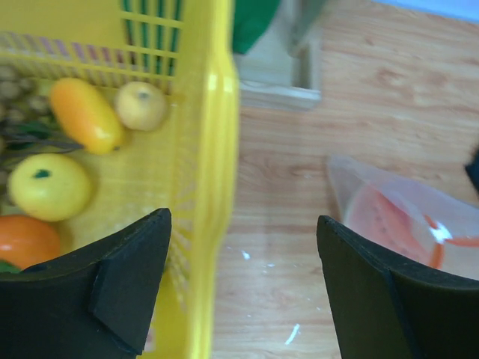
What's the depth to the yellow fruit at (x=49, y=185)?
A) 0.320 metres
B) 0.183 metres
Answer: A
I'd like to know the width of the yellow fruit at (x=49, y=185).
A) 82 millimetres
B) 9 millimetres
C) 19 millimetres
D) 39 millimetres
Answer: A
